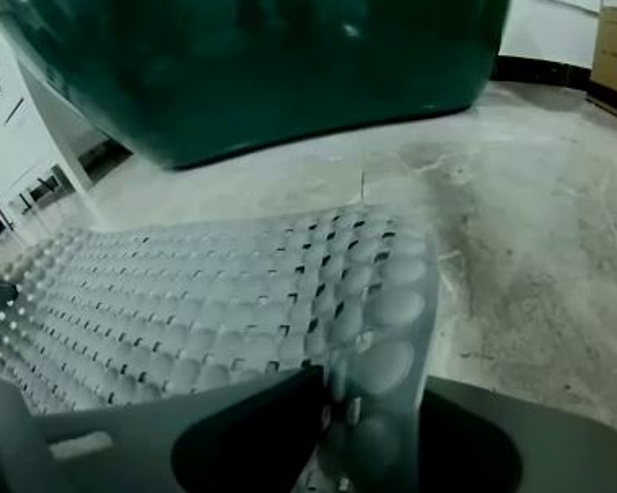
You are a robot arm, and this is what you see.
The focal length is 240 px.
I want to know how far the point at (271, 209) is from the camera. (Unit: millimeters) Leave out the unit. 293
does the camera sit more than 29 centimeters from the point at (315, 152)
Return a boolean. True
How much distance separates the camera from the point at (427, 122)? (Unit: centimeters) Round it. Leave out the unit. 38
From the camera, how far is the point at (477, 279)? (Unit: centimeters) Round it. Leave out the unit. 15
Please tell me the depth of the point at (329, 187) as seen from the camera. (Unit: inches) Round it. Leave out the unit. 12
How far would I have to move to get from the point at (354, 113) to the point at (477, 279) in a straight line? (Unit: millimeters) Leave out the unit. 348
